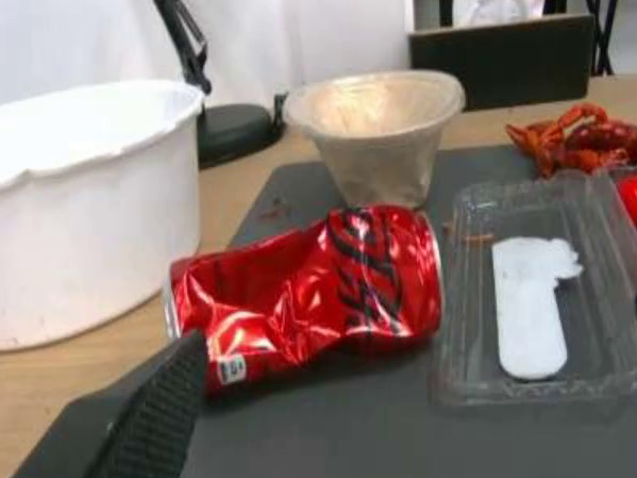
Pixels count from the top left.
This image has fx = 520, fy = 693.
What depth does the camera see the surface at [270, 204] at? Give it in mm. Reply in plain English. 492 mm.
Which sits in front relative to the camera, the surface at [96, 450] or the surface at [438, 356]? Reply in plain English. Should be the surface at [96, 450].
Depth-wise, the surface at [317, 187] or the surface at [547, 88]: which comes first? Reply in plain English. It's the surface at [317, 187].
What's the range from the camera to the surface at [119, 448]? Give it in mm. Reply in plain English. About 85 mm.
The surface at [154, 313] is less than 900 mm from camera, true? yes
How distant is the surface at [438, 356] from the surface at [119, 448]? Give it in mm. Reply in plain English. About 204 mm, straight-line.
